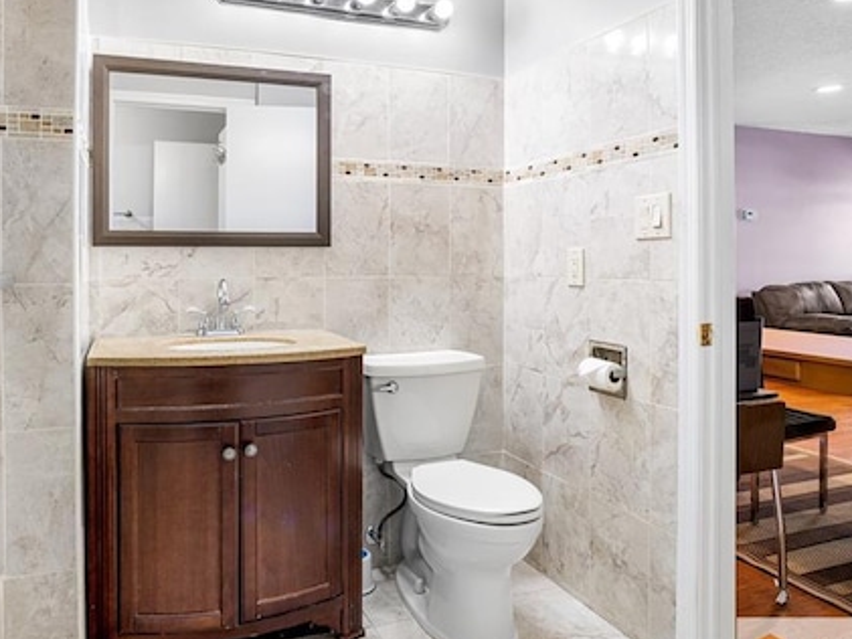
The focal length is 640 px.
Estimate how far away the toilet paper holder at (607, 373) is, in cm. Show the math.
Endpoints: (604, 342), (604, 395)
Real span ≈ 15.5 cm
Span in pixels = 395 - 342 = 53 px
Depth = focal length * real span / span in pixels = 640 * 15.5 / 53 = 187.2 cm
